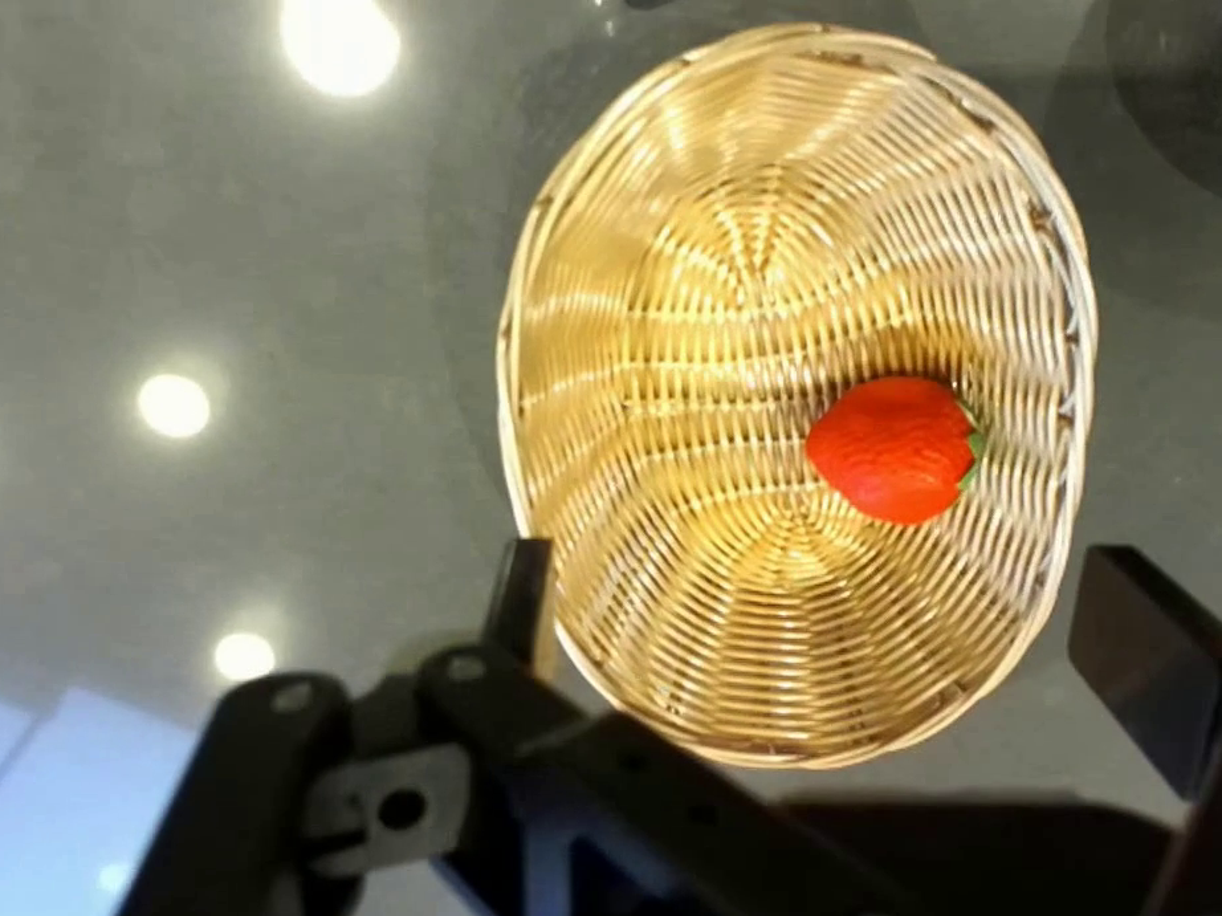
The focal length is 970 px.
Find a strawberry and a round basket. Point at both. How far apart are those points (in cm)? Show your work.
Strawberry: pixel (896, 439), depth: about 28.0 cm
Round basket: pixel (802, 233), depth: about 28.8 cm
Gap across the image: about 6.7 cm
Depth gap = 28.8 - 28.0 = 0.8 cm
Straight-line distance = sqrt(gap across the image^2 + depth gap^2) = sqrt(6.7^2 + 0.8^2) = 6.7 cm
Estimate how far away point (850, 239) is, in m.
0.291
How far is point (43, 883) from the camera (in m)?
0.433
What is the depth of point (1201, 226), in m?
0.297
